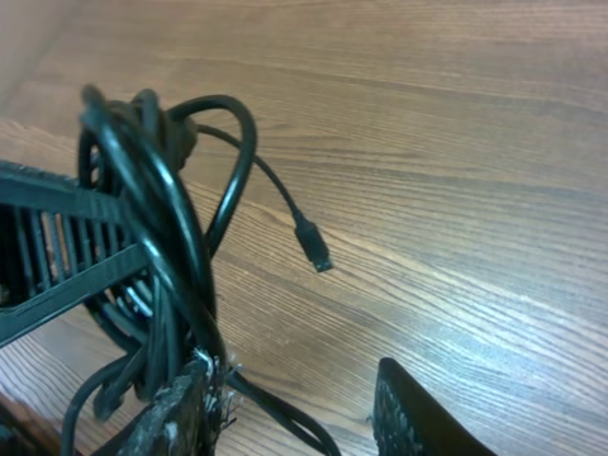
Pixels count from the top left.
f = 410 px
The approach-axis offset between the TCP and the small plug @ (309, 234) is 0.354 m.
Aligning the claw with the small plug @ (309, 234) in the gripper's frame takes 0.004 m to the right and 0.135 m down.
